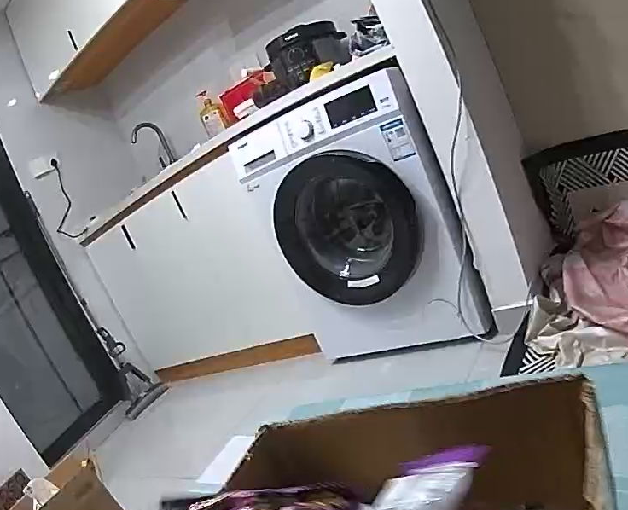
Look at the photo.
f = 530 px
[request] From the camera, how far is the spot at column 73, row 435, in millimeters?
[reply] 2433 mm
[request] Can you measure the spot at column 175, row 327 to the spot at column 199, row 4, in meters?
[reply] 1.613 m
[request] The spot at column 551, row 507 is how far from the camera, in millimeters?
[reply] 254 mm
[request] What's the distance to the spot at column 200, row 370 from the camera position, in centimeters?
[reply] 261.7 cm
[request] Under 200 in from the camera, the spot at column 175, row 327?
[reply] yep
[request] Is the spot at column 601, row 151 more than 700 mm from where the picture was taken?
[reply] yep
